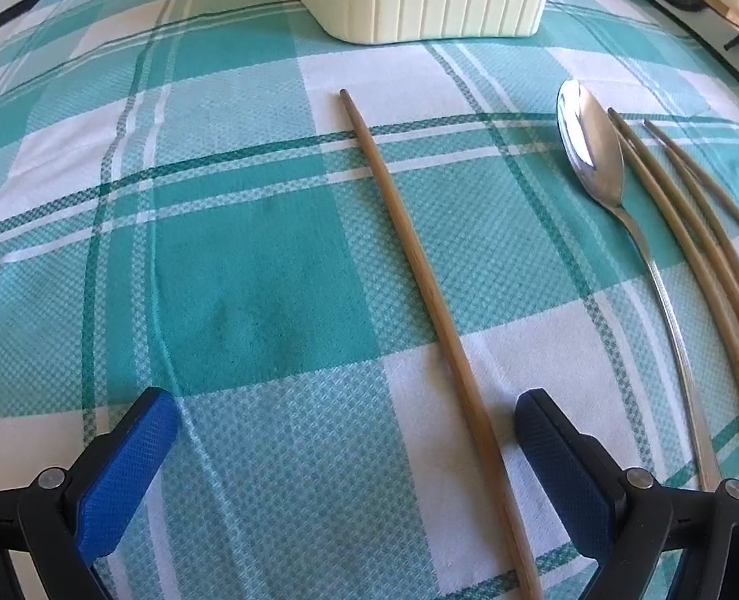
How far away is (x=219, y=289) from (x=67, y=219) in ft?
0.286

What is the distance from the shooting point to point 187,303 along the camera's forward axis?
122 millimetres

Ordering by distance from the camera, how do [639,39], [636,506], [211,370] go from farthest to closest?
[639,39] > [211,370] > [636,506]

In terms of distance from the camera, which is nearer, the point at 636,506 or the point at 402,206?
the point at 636,506

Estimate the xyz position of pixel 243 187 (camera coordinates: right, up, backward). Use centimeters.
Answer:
(-4.8, 4.3, -14.5)

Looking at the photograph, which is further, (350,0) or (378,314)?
(350,0)

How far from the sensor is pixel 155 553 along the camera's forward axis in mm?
87

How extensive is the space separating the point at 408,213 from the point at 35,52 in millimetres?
384

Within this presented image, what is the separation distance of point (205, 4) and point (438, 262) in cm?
27.9

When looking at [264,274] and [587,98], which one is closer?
[264,274]

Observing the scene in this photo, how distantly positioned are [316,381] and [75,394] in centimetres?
8.3

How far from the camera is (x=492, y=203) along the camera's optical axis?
0.485 feet

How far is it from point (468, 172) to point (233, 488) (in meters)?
0.142

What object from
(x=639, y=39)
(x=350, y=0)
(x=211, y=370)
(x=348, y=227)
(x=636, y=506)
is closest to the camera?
(x=636, y=506)

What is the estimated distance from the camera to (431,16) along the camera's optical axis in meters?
0.189

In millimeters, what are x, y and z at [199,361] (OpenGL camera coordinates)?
(-52, -20, -114)

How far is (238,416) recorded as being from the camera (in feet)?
0.356

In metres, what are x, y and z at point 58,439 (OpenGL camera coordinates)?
(-0.101, -0.048, -0.097)

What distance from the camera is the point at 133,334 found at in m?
0.116

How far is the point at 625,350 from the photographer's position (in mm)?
122

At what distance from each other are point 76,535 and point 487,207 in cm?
16.0

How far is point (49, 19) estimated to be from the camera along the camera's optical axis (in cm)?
25.5

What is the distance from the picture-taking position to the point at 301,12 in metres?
0.219
